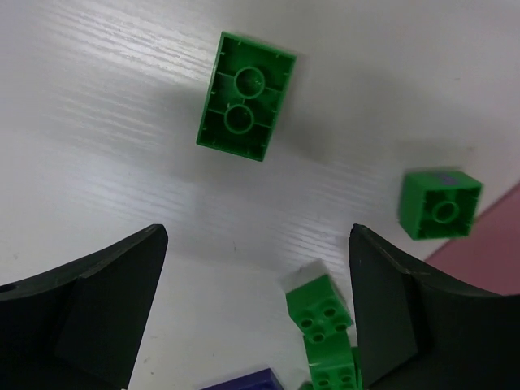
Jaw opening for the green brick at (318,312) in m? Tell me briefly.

The green brick at (318,312) measures 0.033 m across.

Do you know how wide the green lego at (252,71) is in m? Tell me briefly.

The green lego at (252,71) is approximately 0.032 m in width.

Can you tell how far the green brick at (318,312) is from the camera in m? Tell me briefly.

Seen from the camera, the green brick at (318,312) lies at a depth of 0.195 m.

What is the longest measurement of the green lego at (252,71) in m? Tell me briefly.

The maximum extent of the green lego at (252,71) is roughly 0.049 m.

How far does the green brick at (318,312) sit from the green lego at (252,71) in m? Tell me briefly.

From the green lego at (252,71) to the green brick at (318,312) it is 0.143 m.

